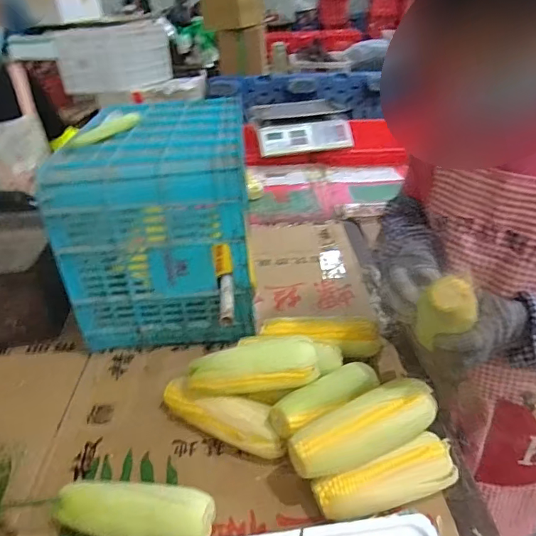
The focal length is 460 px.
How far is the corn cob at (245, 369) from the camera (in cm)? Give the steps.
Endpoints: (187, 375), (318, 359)
Real size ≈ 18.3 cm
Apparent size = √((318 − 187)² + (375 − 359)²) = 132 px
Distance from the camera = focal length × real size ÷ apparent size = 460 × 18.3 ÷ 132 = 63.8 cm
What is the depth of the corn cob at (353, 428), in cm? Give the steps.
Endpoints: (292, 465), (433, 394)
Real size ≈ 18.9 cm
Apparent size = √((433 − 292)² + (465 − 394)²) = 158 px
Distance from the camera = focal length × real size ÷ apparent size = 460 × 18.9 ÷ 158 = 55.0 cm
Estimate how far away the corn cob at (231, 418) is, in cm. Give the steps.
Endpoints: (163, 402), (283, 442)
Real size ≈ 18.1 cm
Apparent size = √((283 − 163)² + (442 − 402)²) = 126 px
Distance from the camera = focal length × real size ÷ apparent size = 460 × 18.1 ÷ 126 = 66.1 cm
